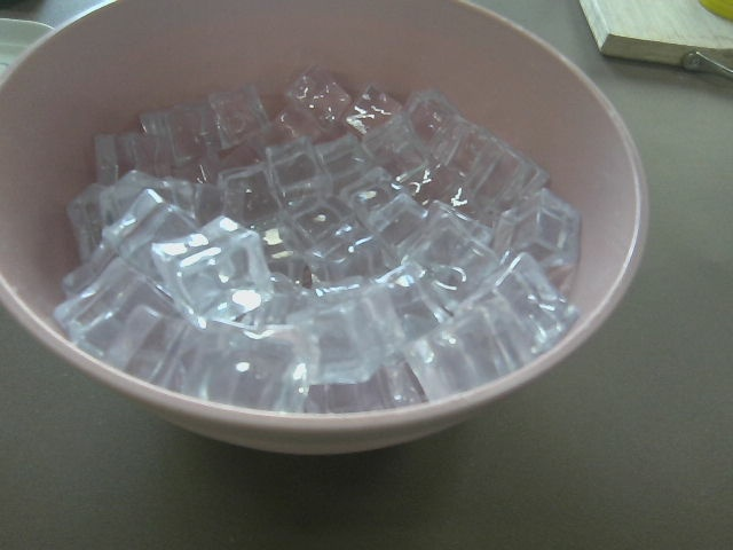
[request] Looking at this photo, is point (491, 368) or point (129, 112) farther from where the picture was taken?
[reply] point (129, 112)
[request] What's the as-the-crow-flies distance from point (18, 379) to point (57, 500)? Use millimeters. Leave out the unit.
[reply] 53
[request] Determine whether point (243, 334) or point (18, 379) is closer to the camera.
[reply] point (243, 334)
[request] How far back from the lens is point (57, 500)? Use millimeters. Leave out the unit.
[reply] 181
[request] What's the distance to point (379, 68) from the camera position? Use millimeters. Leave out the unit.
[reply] 230
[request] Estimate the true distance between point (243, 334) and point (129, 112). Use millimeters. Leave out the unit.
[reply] 113
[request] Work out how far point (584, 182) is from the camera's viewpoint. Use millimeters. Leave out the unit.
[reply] 185
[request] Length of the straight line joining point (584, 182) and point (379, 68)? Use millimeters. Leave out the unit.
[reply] 101
